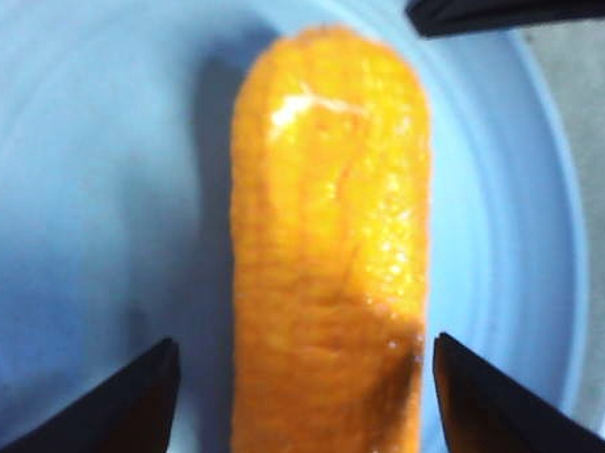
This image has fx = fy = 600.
<question>Which direction and how far sideways to align the fingertips with the corn?</question>
<answer>4 mm to the right.</answer>
<question>Estimate how much forward motion is left before the fingertips come level with the corn.</question>
<answer>7 mm.</answer>
